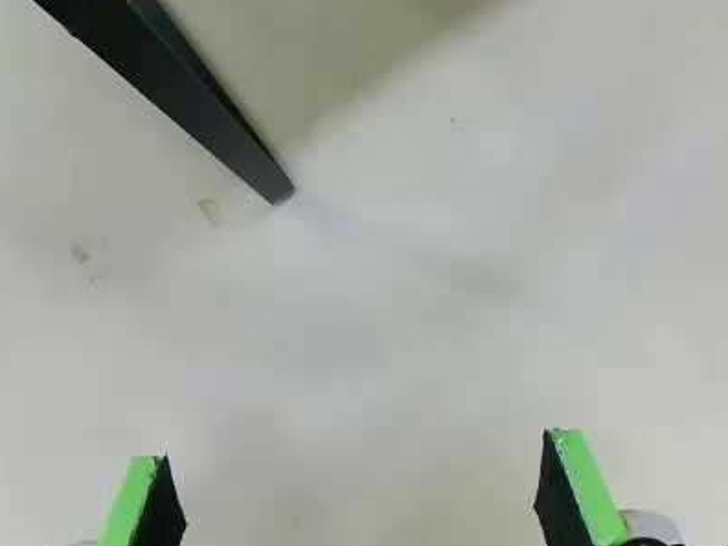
Is the spot at (427,197) nearer than 50 centimetres to the camera or not?
A) Yes
B) No

A)

Estimate the distance between the camera and the spot at (232,293).
A) 25.0 centimetres
B) 15.1 centimetres
C) 5.6 centimetres
D) 9.2 centimetres

A)

distance from the spot at (508,249) to the spot at (427,197)?
A) 3.5 centimetres
B) 2.0 centimetres
C) 6.1 centimetres

A)

